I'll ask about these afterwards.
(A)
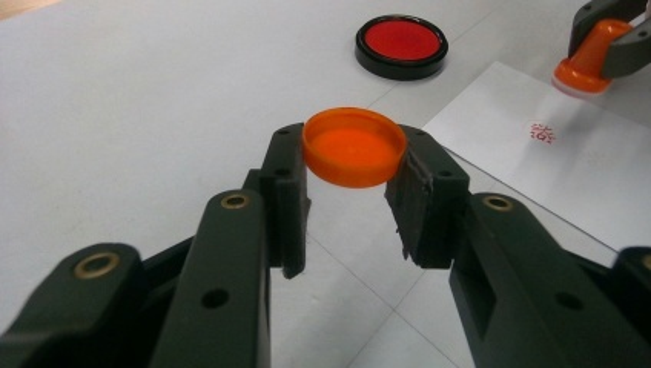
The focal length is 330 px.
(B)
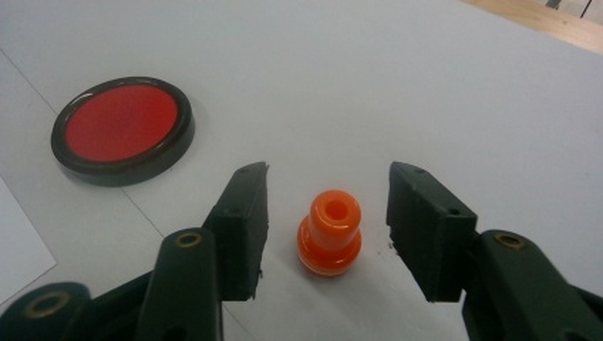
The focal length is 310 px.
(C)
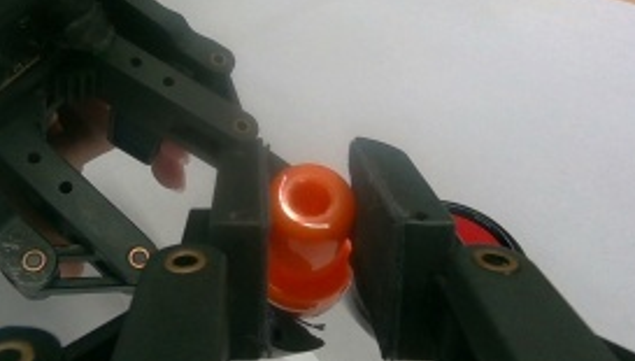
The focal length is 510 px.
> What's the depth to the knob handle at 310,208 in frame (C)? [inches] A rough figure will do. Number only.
4
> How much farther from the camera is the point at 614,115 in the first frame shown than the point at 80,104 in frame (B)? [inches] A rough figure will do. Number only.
2
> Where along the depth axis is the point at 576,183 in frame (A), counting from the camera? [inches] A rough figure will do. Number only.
7
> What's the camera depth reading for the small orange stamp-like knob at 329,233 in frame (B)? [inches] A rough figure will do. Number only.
4
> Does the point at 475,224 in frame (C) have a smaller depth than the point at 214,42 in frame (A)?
yes
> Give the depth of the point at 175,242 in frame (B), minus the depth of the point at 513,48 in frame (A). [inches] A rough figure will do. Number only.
-8
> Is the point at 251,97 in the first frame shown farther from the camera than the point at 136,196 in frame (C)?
no
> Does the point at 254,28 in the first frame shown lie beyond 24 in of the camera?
no
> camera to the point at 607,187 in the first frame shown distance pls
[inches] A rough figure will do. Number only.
7
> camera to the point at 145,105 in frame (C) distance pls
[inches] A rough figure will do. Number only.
5
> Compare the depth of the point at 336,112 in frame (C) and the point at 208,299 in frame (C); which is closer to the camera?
point at 208,299 in frame (C)
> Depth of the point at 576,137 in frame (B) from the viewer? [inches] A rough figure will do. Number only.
7
